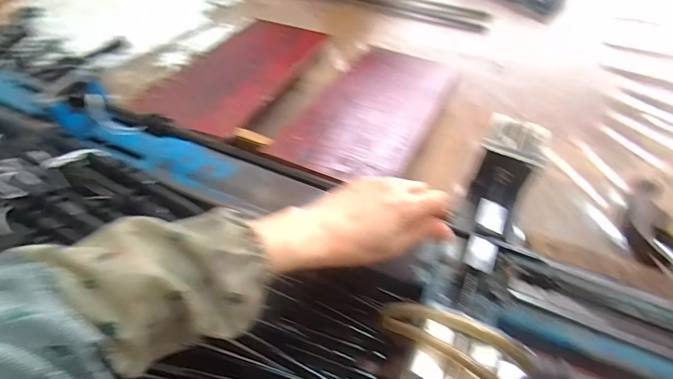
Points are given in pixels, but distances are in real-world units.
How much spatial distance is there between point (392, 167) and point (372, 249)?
198mm

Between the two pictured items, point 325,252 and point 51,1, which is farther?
point 51,1

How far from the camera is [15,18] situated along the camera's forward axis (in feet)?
2.579

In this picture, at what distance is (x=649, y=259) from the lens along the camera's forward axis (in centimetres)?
47.2

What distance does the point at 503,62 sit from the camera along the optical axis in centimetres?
73.1

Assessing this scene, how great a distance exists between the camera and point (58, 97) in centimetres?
44.8

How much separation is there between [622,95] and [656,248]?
0.329m

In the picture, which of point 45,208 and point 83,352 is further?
point 45,208

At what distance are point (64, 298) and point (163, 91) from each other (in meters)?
0.439

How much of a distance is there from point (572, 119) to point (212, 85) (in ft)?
1.897

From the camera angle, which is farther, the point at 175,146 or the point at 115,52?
the point at 115,52

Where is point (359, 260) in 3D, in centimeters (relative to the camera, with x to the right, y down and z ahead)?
(1.8, 5.5, 30.3)

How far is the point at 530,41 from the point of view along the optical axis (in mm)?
751

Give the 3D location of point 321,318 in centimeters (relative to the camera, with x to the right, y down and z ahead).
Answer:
(-1.6, 14.5, 43.4)

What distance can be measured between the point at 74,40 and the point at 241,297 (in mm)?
778

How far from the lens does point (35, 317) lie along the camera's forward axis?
185 mm

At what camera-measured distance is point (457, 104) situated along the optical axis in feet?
2.071

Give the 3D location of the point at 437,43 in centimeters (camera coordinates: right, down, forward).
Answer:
(19.8, -28.6, 75.8)

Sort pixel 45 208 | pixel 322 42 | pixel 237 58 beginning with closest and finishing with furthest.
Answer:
pixel 45 208 → pixel 237 58 → pixel 322 42

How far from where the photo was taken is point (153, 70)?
0.699 meters

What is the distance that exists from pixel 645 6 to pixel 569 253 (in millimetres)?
670

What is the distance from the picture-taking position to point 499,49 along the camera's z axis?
743 mm

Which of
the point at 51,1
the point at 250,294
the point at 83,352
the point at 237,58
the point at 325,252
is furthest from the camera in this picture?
the point at 51,1
